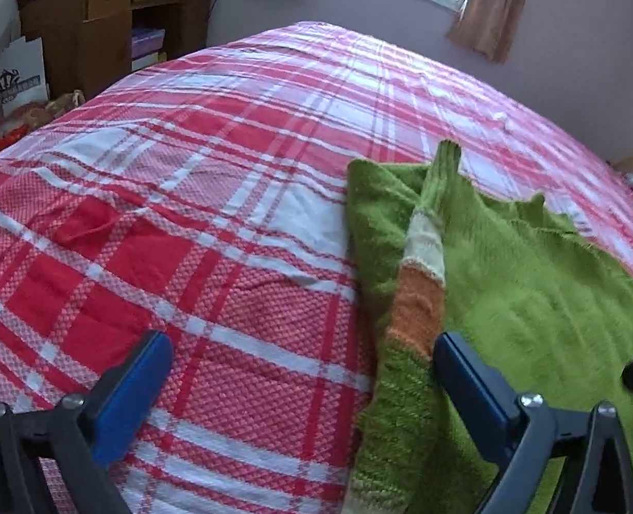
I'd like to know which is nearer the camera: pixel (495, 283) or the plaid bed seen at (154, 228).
It's the plaid bed seen at (154, 228).

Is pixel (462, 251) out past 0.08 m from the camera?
Yes.

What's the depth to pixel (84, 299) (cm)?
Maybe 9.6 cm.

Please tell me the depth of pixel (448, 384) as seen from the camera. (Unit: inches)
Its depth is about 3.8 in.

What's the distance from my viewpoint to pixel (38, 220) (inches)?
Its depth is about 4.3 in.

